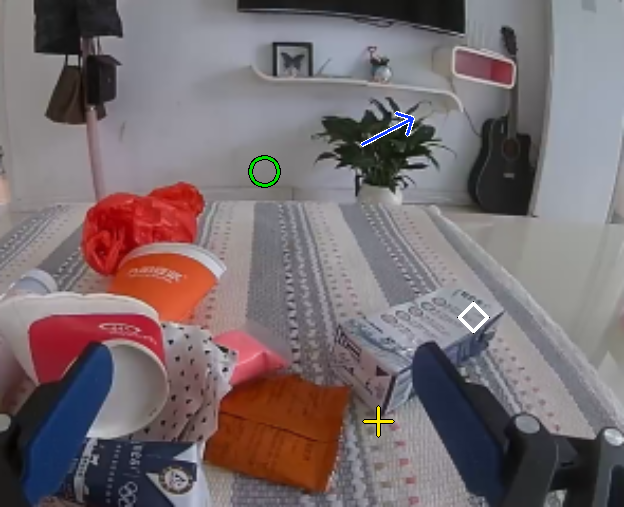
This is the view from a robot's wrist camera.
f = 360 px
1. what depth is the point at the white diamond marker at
250 mm
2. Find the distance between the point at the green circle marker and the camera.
1718 mm
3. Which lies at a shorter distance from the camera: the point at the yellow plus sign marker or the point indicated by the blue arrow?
the point at the yellow plus sign marker
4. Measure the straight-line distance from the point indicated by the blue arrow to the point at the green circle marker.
778 mm
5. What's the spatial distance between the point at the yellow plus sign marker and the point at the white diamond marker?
105 mm
